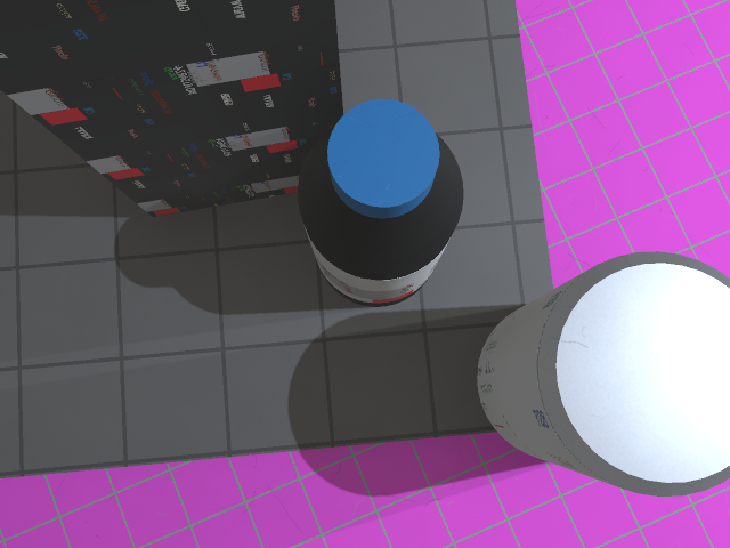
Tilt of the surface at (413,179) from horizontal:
0 degrees
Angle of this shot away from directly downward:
9 degrees
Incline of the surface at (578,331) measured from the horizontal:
0 degrees
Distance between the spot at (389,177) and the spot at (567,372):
7.0 centimeters
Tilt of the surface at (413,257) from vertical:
28 degrees
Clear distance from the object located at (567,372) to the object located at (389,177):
3.5 centimeters
